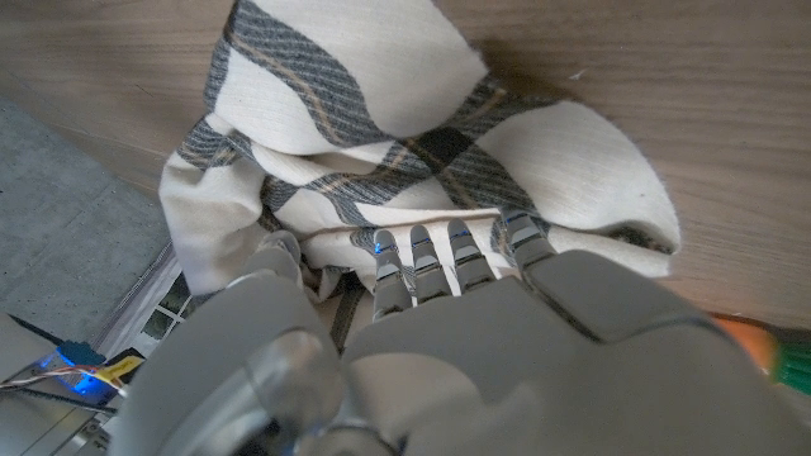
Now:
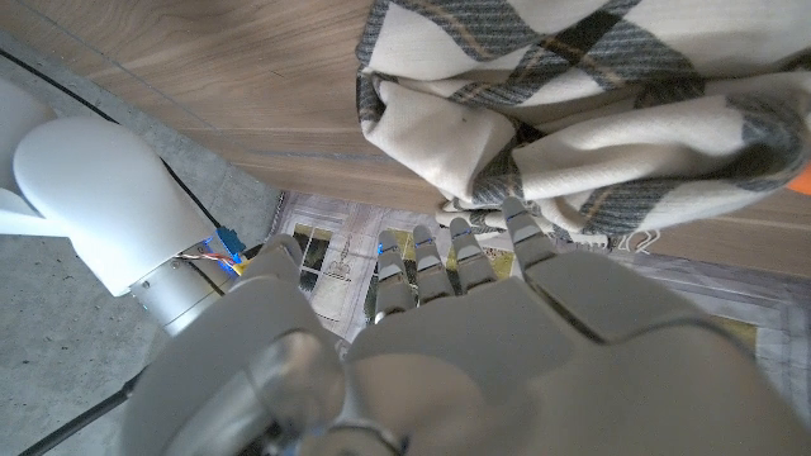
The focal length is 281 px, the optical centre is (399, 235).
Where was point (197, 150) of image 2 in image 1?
[69, 151]
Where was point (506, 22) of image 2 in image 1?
[355, 110]
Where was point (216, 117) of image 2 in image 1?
[86, 120]
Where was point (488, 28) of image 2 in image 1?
[339, 110]
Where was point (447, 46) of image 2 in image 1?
[302, 116]
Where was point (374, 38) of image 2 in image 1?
[219, 83]
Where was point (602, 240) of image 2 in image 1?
hidden
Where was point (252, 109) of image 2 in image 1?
[126, 123]
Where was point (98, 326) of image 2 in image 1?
out of view
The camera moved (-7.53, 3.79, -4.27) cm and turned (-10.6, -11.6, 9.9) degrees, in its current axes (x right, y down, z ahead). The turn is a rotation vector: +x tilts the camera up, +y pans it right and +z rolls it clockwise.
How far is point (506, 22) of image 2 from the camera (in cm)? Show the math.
In image 1: (355, 110)
Lens distortion: small, but non-square pixels can throw off triangulation
Depth: about 18.2 cm
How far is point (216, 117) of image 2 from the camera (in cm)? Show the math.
In image 1: (86, 120)
Lens distortion: small, but non-square pixels can throw off triangulation
Depth: about 58.3 cm
